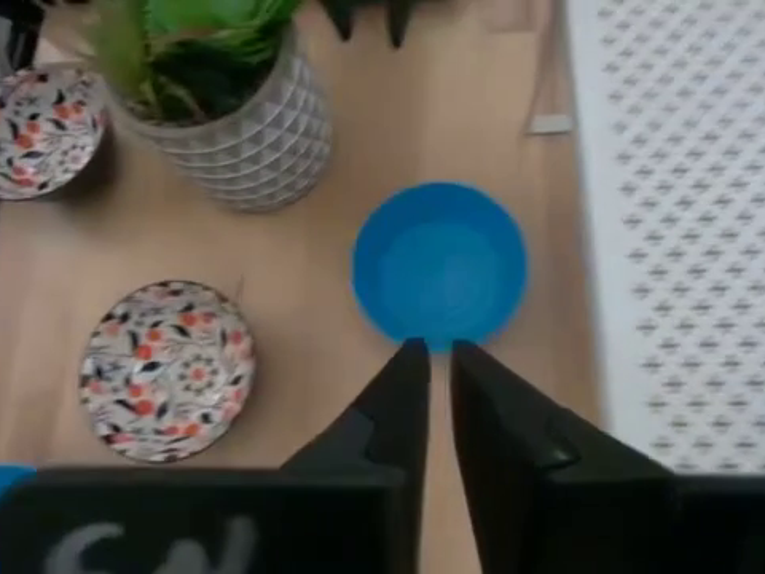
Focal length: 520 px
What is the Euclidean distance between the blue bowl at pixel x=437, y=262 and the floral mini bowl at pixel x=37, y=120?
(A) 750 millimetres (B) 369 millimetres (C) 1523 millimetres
B
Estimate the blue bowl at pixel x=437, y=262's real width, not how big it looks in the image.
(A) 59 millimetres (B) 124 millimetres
B
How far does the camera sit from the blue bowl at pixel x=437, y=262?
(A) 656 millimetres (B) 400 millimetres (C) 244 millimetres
B
